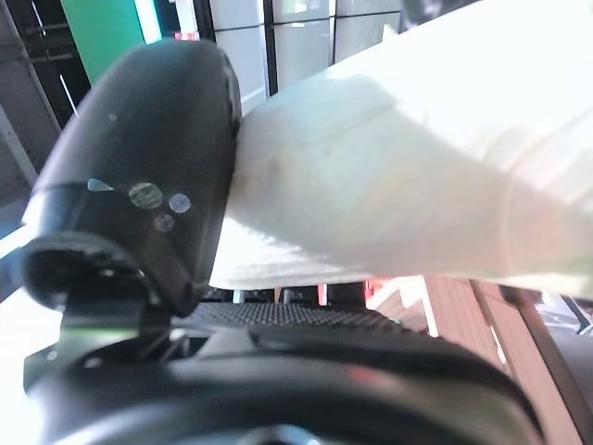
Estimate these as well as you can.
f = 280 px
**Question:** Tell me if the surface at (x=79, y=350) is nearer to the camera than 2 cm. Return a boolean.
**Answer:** false

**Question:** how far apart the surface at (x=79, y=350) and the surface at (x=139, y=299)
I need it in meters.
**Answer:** 0.013

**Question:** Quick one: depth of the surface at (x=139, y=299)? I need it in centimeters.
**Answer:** 5.3

